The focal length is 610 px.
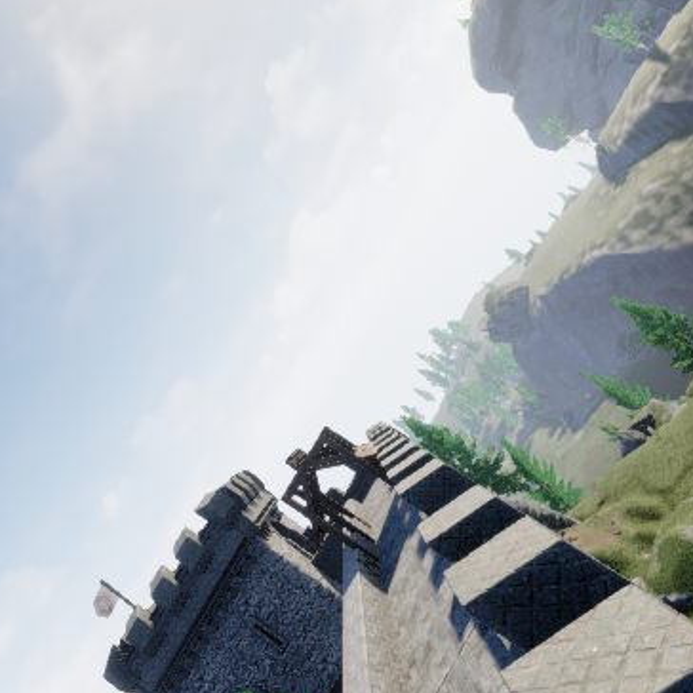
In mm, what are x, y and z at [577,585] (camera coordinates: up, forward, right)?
(-2519, 7428, 2370)

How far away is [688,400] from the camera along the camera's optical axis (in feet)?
132

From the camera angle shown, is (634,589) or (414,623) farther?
(414,623)

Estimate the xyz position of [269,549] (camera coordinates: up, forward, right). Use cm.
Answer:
(-1114, 3506, -469)

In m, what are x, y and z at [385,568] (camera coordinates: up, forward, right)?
(-7.74, 23.16, 1.07)

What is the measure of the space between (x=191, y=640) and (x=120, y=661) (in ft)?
13.5

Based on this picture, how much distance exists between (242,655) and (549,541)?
104 feet

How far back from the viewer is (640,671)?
15.5ft

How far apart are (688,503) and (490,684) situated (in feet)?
76.4

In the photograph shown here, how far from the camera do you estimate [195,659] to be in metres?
34.2

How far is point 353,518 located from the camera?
30412mm

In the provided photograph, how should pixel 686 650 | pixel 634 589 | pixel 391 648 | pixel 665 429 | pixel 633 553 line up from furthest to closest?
1. pixel 665 429
2. pixel 633 553
3. pixel 391 648
4. pixel 634 589
5. pixel 686 650

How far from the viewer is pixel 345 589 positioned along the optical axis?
21600 mm

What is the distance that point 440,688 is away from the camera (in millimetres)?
12747

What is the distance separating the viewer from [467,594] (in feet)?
24.8

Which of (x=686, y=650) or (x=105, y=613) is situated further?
(x=105, y=613)

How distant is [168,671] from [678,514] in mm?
26483

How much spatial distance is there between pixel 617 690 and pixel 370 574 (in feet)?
59.6

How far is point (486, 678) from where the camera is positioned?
11.2 meters

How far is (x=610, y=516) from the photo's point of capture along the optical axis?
36.1m

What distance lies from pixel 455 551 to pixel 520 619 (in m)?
3.00

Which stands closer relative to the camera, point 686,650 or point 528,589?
point 686,650

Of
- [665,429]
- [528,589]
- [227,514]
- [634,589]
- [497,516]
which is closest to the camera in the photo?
[634,589]
